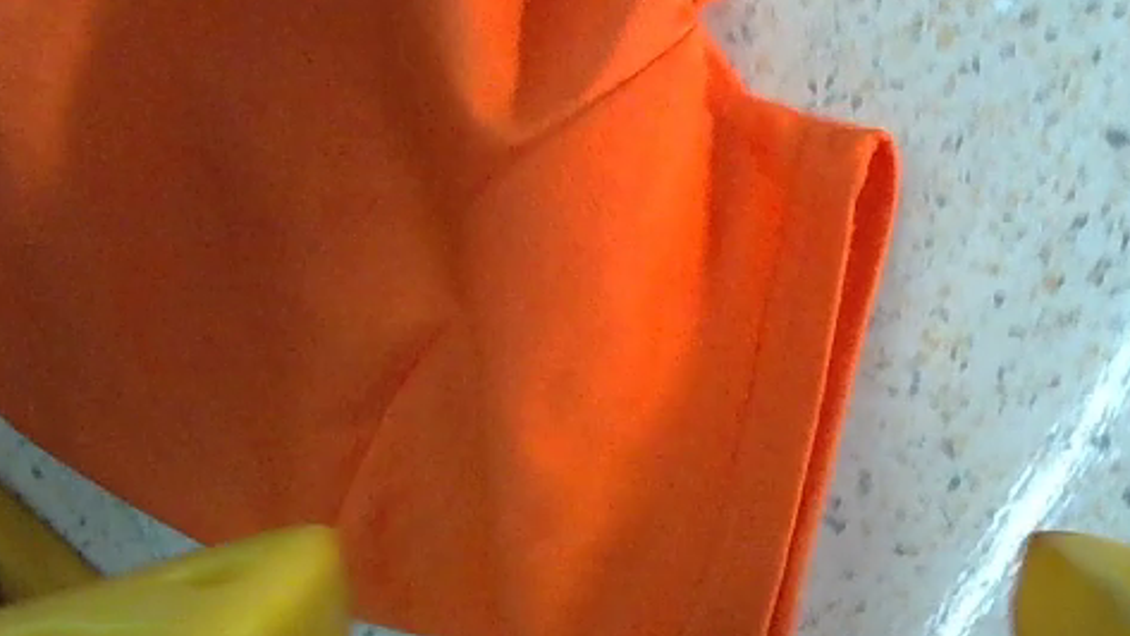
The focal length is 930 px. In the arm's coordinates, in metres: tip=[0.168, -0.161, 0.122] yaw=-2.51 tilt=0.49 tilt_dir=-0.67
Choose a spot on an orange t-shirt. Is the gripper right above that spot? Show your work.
Orange t-shirt: pixel (347, 192)
Spot straight below the gripper: (749, 406)
Error right in the picture ≈ -0.089 m
Error up in the picture ≈ 0.045 m
Picture right, in the arm's axes = (cos(yaw), sin(yaw)) = (cos(-2.51), sin(-2.51)) = (-0.807, -0.590)
Picture up, in the arm's axes = (-sin(yaw), cos(yaw)) = (0.590, -0.807)
Move = error right × picture right + error up × picture up = -0.089 × (-0.807, -0.590) + 0.045 × (0.590, -0.807) = (0.098, 0.016) m
New position = tip + move = (0.168, -0.161) + (0.098, 0.016) = (0.266, -0.145) m
Distance to move = √(0.098² + 0.016²) = 0.099 m
Lined up (within 0.02 m)? 0.099 ≥ 0.02, so no
